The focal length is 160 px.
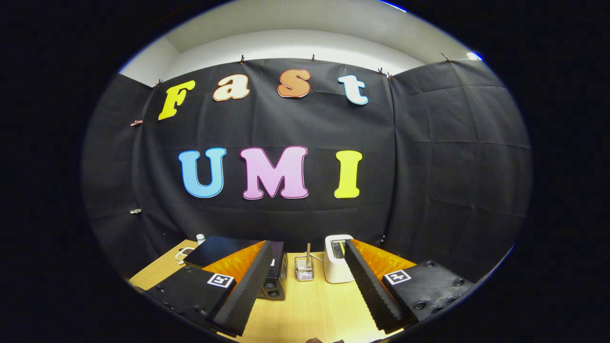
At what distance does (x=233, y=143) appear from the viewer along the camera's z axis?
2.609 feet

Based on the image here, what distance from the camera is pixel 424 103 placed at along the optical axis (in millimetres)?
687

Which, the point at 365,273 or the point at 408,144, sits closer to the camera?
the point at 365,273

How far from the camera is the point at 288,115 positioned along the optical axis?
0.824 meters

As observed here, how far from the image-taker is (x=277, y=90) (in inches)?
31.25

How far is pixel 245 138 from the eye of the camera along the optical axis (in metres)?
0.805

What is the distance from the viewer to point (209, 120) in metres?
0.753

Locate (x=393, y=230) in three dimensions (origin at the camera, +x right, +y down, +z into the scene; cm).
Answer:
(61.7, 44.0, 95.9)

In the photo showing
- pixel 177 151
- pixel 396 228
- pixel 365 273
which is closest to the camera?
pixel 365 273

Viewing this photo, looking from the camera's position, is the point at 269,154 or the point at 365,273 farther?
the point at 269,154

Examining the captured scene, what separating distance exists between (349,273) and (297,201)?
536 mm

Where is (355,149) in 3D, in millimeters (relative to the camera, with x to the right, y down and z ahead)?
(279, -194, 904)

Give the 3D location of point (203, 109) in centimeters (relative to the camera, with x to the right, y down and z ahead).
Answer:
(-66.9, -49.5, 73.4)

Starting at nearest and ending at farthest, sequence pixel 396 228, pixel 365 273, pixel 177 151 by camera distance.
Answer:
pixel 365 273
pixel 177 151
pixel 396 228

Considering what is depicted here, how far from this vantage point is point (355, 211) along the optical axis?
942 mm

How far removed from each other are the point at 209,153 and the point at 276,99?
53.9 cm

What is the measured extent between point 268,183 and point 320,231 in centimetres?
46.3

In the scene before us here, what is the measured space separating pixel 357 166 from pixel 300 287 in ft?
2.622

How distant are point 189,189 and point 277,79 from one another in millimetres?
957

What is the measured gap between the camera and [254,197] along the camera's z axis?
0.842 metres

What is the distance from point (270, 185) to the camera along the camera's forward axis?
85.0 centimetres

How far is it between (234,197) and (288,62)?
106.9 cm
